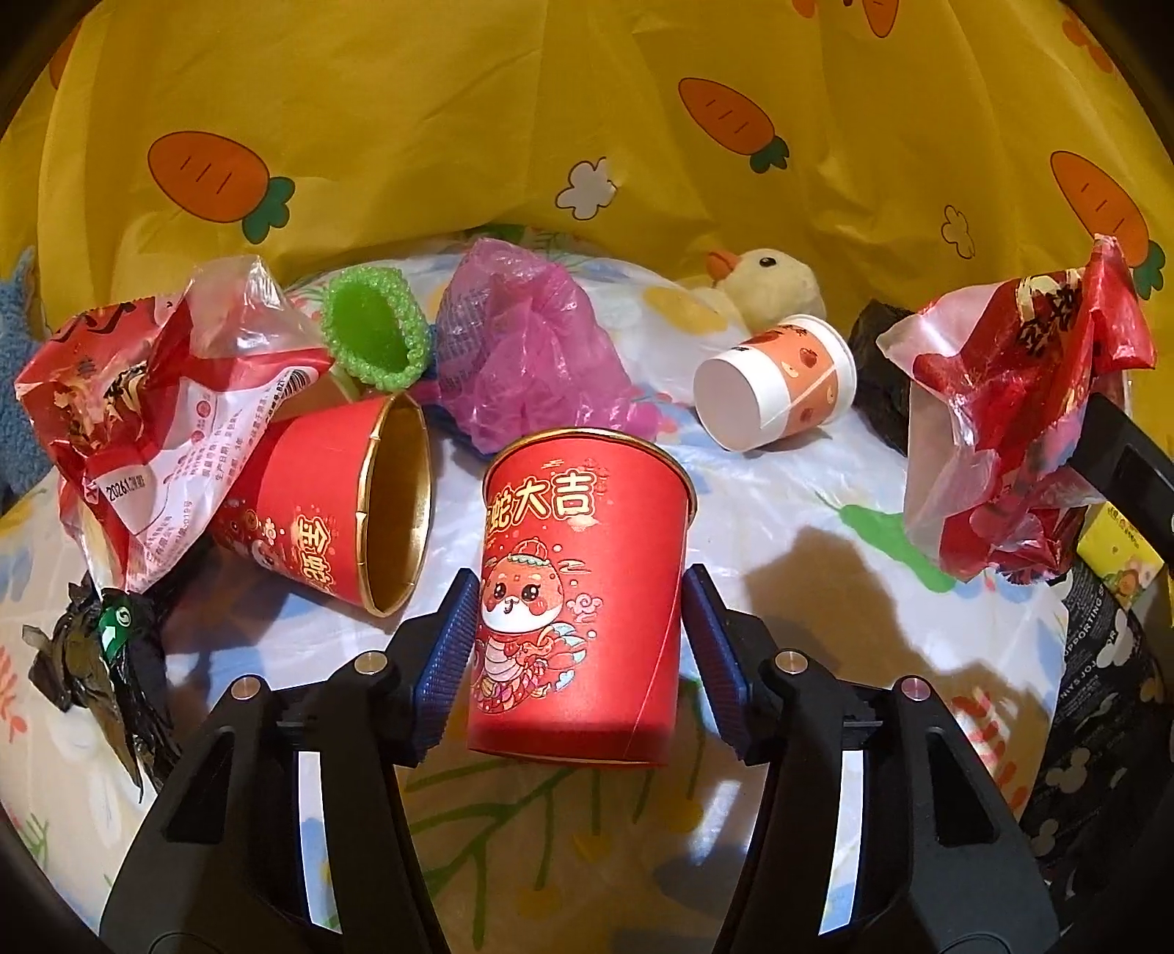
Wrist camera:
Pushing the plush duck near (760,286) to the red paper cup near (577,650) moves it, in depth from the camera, closer
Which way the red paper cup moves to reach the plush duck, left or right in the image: right.
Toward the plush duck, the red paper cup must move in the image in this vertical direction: up.
